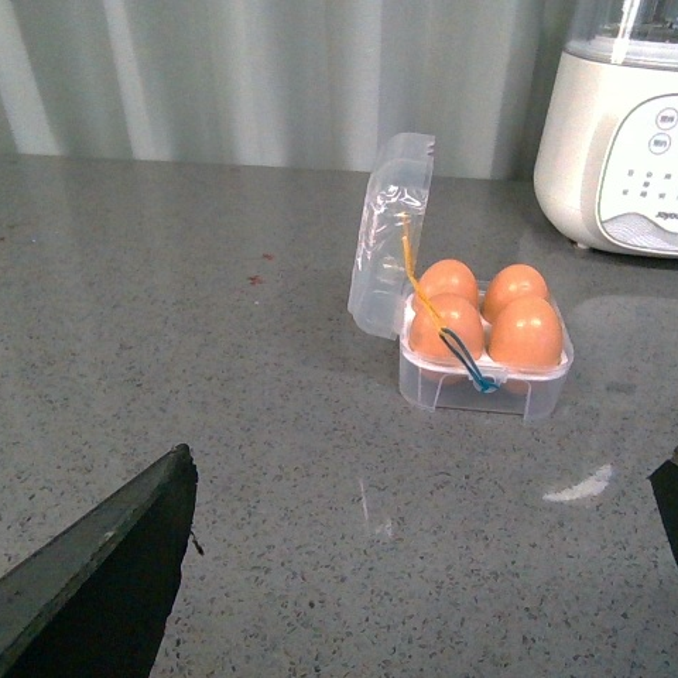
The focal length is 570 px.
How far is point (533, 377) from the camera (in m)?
0.309
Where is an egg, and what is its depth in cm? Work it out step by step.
Pixel: (519, 281)
Endpoints: (484, 301), (542, 277)
Size in pixels = √((542 − 484)² + (301 − 277)²) = 63 px
Actual size ≈ 3.9 cm
Depth = focal length × actual size ÷ size in pixels = 570 × 3.9 ÷ 63 = 35.3 cm
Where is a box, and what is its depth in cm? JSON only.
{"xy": [396, 187], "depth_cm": 27.3}
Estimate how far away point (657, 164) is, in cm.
46.1
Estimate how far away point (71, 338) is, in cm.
37.5
